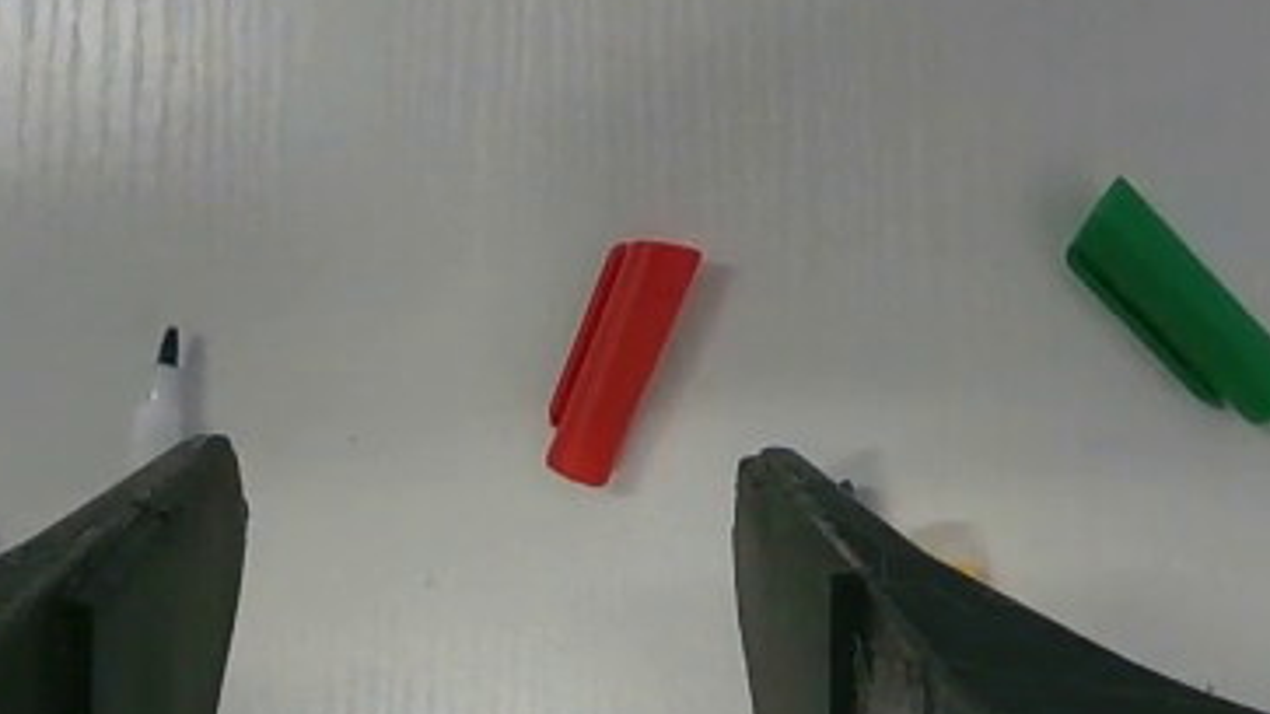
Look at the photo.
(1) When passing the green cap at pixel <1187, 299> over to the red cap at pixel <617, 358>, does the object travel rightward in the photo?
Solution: no
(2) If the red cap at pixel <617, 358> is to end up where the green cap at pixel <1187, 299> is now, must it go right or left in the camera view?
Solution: right
